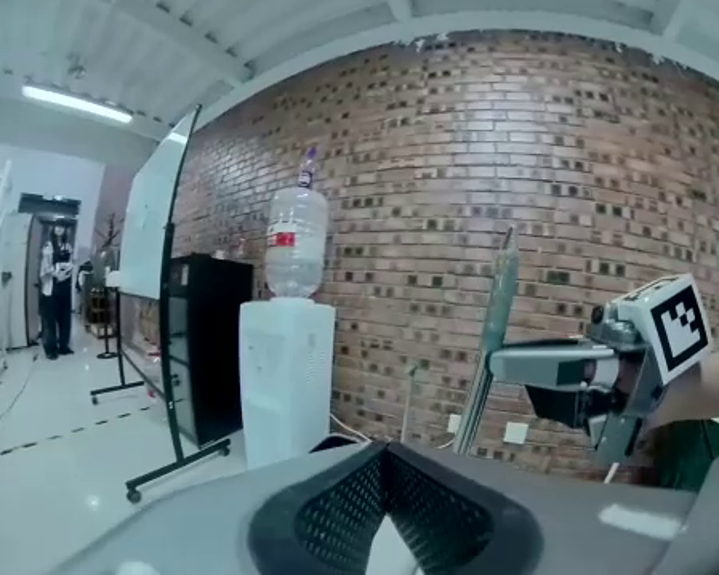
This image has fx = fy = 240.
**Question:** So how far is the surface at (357, 213) from the surface at (361, 380)? A rough figure will do. Say it as you would aloud.
**Answer:** eighty-one centimetres

**Question:** Tell me the distance from the viewpoint to the surface at (582, 207). A rough figure will do. Say it as you would aloud.
**Answer:** seventy-three centimetres

**Question:** How distant is the surface at (306, 132) from the surface at (582, 207)? A rough figure will do. Say it as you would aloud.
**Answer:** one hundred forty-six centimetres

**Question:** Where along the depth axis is the surface at (372, 194), counting from the camera? A rough figure will do. Say it as you would aloud.
**Answer:** one hundred fourteen centimetres

**Question:** Checking: how far is the surface at (306, 132) from my camera right now? A rough figure will do. Say it as you would aloud.
**Answer:** one hundred thirty-six centimetres

**Question:** Find the depth of the surface at (357, 213). A rough figure will do. Say it as you would aloud.
**Answer:** one hundred seventeen centimetres

**Question:** Is the surface at (202, 471) out past 40 centimetres from the camera?
**Answer:** yep

**Question:** Depth reading at the surface at (361, 380)? A rough figure will do. Say it as you would aloud.
**Answer:** one hundred eleven centimetres

